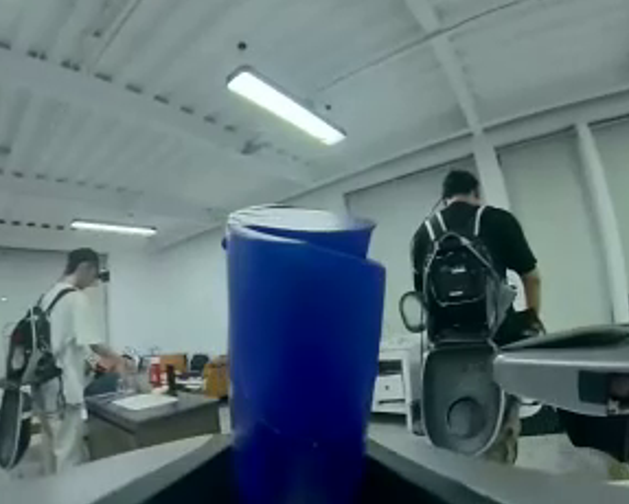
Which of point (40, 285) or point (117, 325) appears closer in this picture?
point (40, 285)

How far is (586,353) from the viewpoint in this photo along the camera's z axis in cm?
14.5

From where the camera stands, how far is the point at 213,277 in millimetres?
5046

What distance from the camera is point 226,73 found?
7.591ft

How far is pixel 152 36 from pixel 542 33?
2.819 m

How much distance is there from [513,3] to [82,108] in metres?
3.186

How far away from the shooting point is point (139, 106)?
2.265 m

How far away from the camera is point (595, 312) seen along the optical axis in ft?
8.729

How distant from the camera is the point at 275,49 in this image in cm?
215.4

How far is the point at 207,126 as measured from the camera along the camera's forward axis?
2.806 metres

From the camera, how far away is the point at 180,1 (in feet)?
5.263

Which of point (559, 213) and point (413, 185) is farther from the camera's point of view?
point (413, 185)

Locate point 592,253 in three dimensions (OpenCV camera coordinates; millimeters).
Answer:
(2686, -28, 2727)

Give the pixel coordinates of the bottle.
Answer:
[303,395]

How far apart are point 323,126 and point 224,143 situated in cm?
96.3

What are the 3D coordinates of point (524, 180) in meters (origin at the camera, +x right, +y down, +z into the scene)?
(2.180, -0.758, 3.154)

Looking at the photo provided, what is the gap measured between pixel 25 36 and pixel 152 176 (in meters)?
2.335

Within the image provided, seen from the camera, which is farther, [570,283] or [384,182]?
[384,182]
